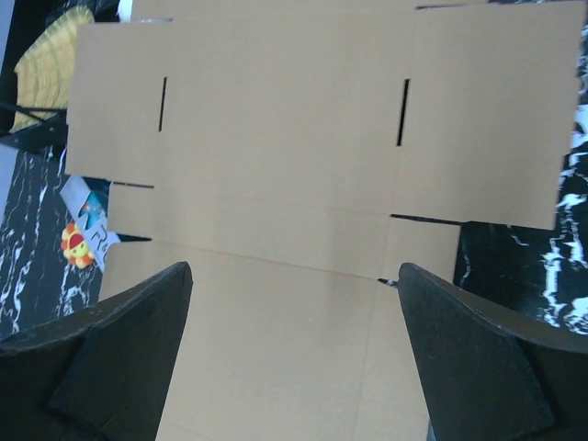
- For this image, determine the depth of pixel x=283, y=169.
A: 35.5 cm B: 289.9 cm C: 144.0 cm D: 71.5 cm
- A
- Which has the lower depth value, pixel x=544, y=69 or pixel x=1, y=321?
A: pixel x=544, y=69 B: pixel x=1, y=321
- A
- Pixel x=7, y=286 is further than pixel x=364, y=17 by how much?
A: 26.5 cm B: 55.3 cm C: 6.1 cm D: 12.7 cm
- A
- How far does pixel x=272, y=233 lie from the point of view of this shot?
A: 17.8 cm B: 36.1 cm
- B
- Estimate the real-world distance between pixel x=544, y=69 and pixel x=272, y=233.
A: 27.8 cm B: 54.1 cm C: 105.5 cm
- A
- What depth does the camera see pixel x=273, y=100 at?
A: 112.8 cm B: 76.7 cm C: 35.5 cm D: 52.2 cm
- C
